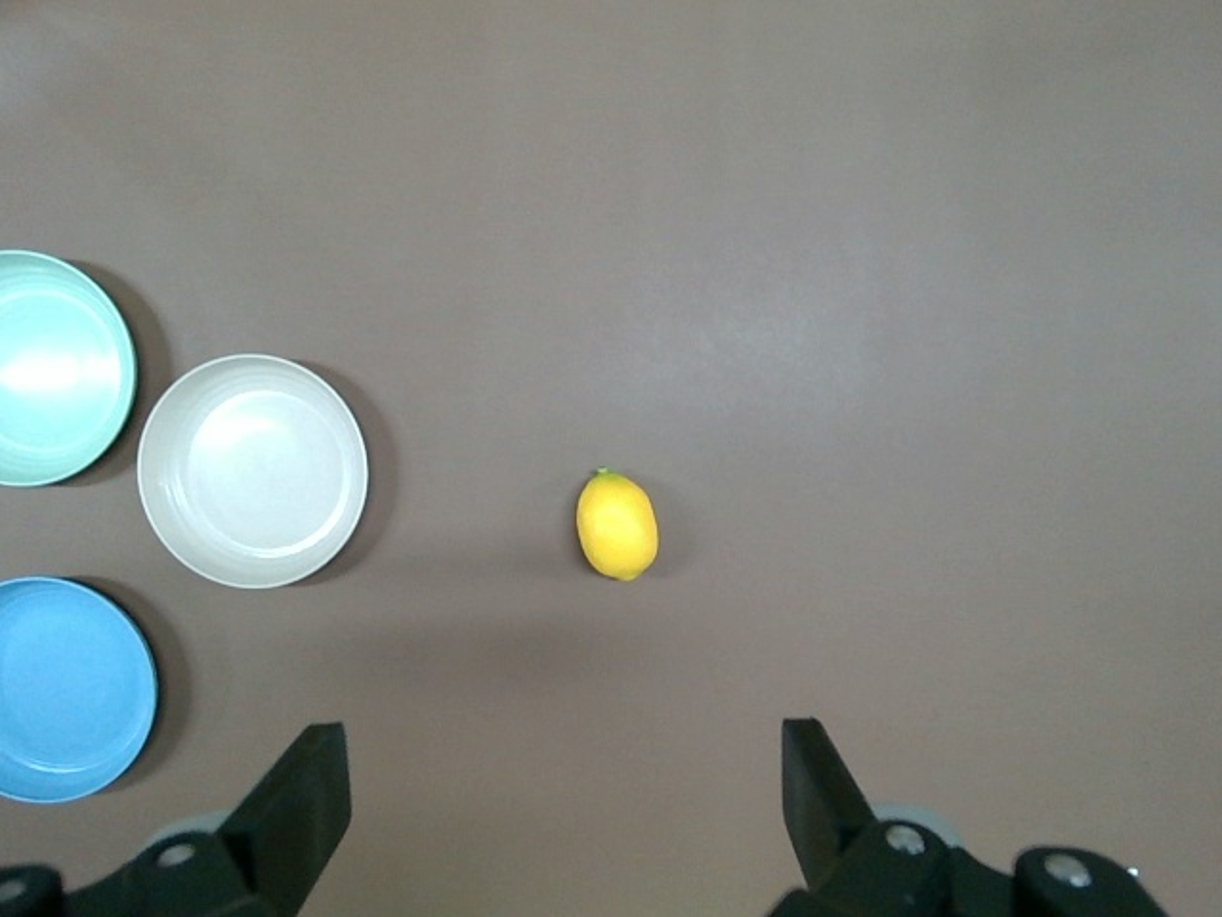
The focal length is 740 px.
width of the lemon?
Approximately 62 mm.
